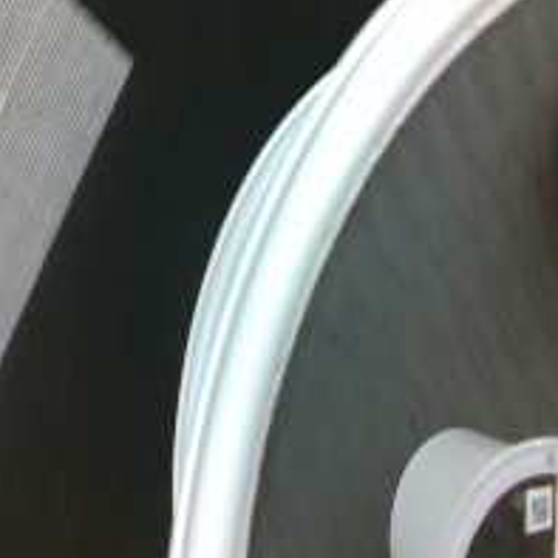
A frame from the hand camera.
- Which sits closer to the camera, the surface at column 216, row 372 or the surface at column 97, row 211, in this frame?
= surface at column 216, row 372
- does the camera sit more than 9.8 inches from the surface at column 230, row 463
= no
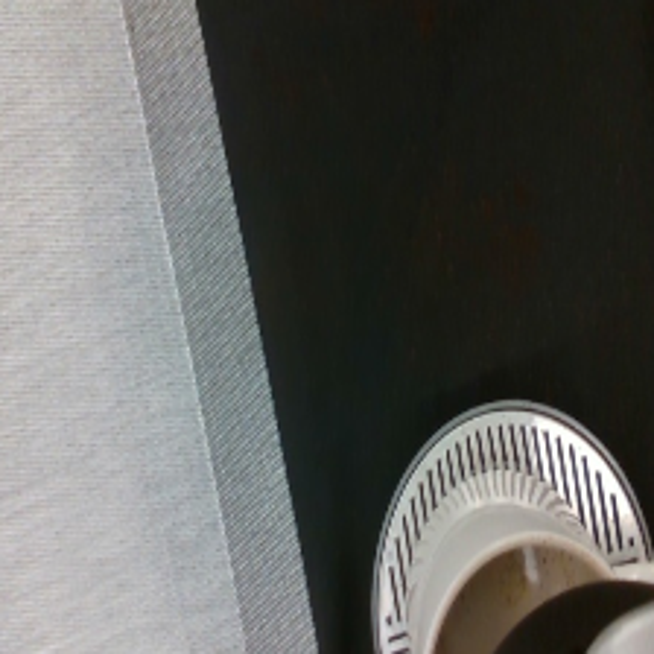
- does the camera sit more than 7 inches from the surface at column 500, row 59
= yes
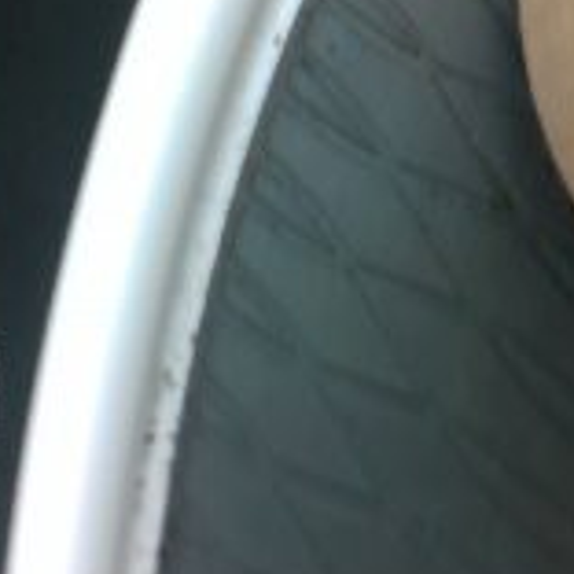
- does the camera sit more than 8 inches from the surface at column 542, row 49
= no
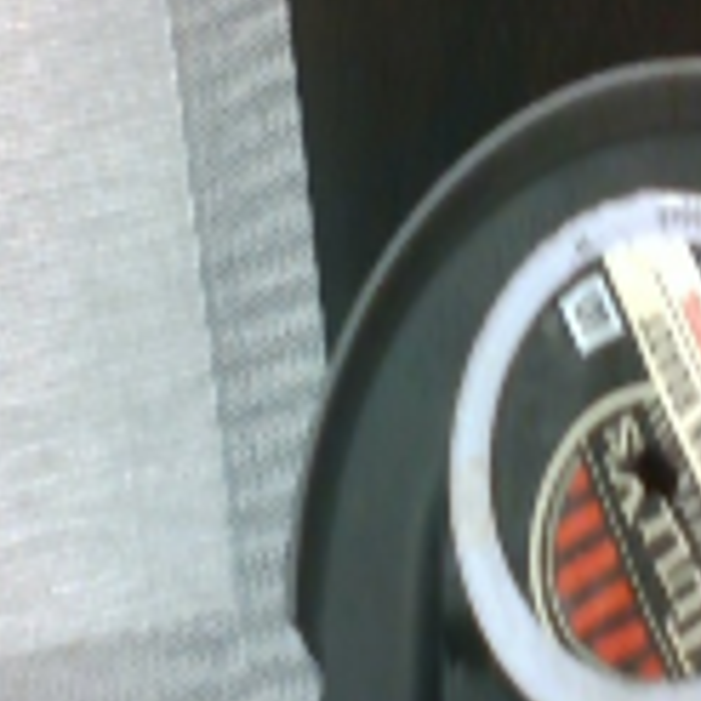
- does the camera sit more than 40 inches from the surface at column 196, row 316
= no
